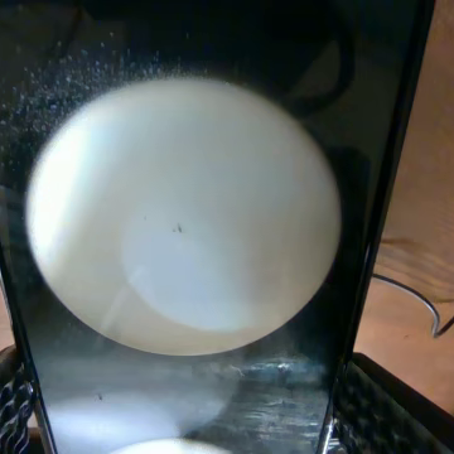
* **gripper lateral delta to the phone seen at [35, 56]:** 0.022 m to the left
